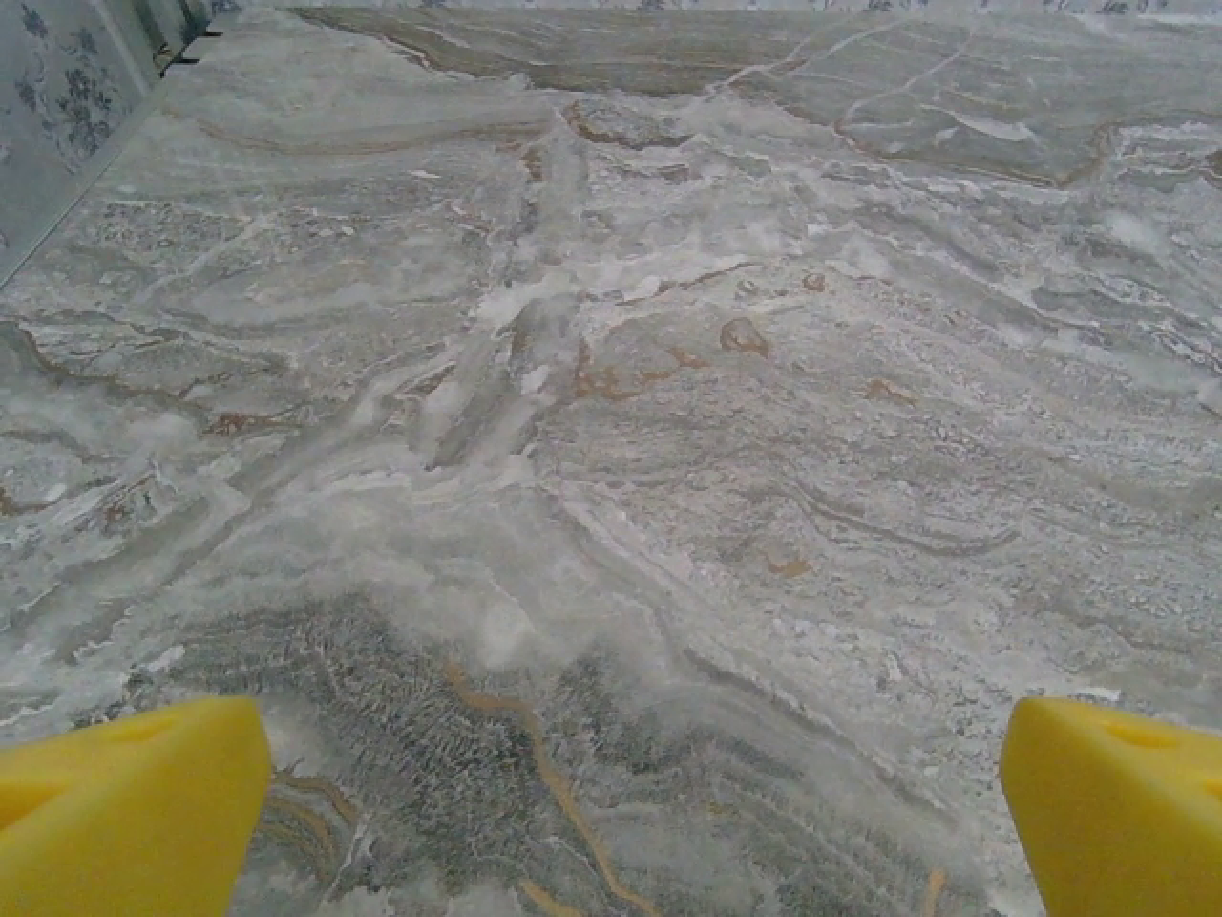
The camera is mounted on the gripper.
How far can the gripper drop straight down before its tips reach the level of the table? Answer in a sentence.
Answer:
The drop is 5.7 centimetres.
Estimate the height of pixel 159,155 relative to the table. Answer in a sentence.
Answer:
Its height is 0.0 centimetres.
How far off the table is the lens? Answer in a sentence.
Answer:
It's 15.2 centimetres up.
